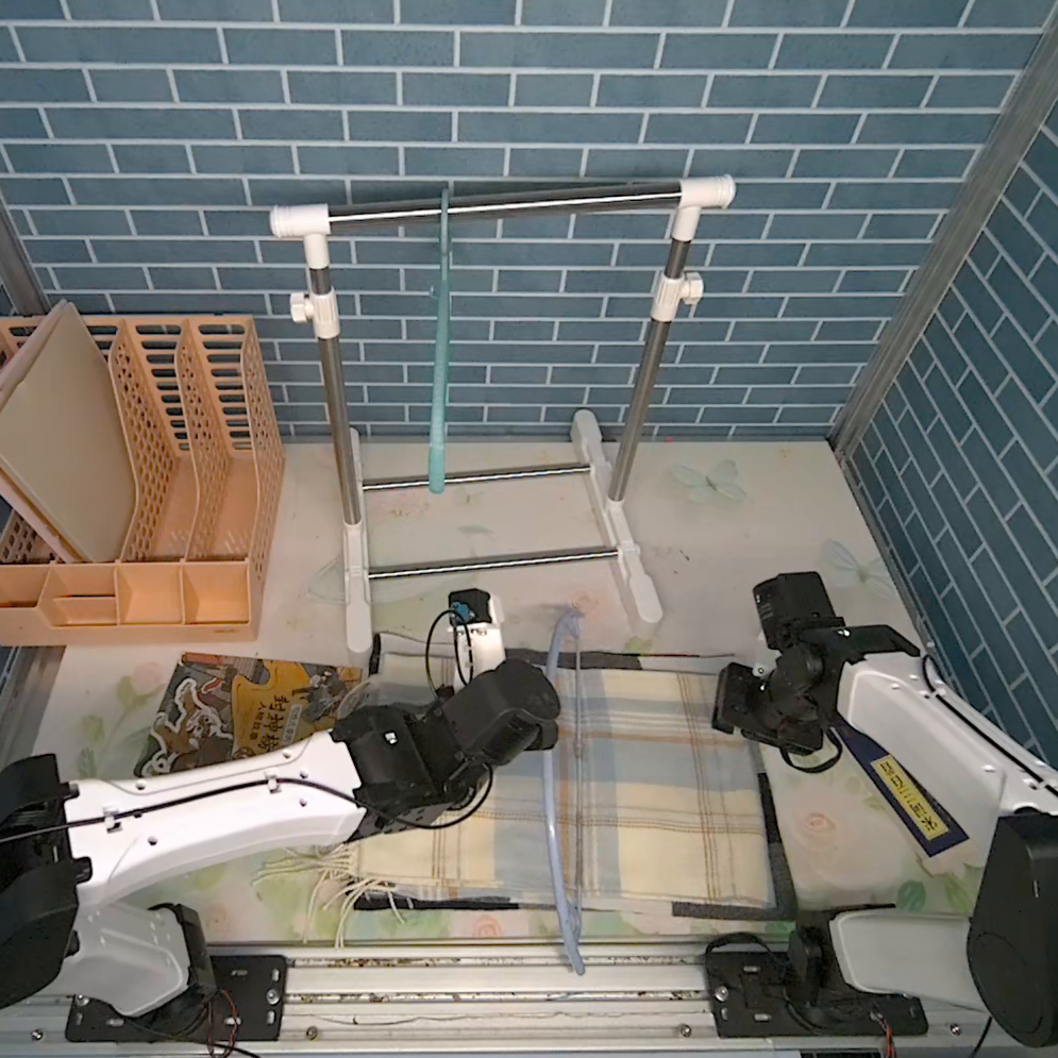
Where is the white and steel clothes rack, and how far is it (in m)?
(405, 522), 1.139 m
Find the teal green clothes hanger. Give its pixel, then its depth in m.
(437, 466), 0.743 m
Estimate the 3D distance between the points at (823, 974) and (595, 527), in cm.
59.8
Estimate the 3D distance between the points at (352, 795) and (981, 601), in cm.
85.3
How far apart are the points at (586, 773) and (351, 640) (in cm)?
31.7
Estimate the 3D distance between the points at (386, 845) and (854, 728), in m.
0.468
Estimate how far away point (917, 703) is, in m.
0.560
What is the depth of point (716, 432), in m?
1.275
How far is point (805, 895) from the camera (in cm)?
82.4
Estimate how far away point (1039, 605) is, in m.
0.864
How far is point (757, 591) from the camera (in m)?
0.763
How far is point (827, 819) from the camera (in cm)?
86.7
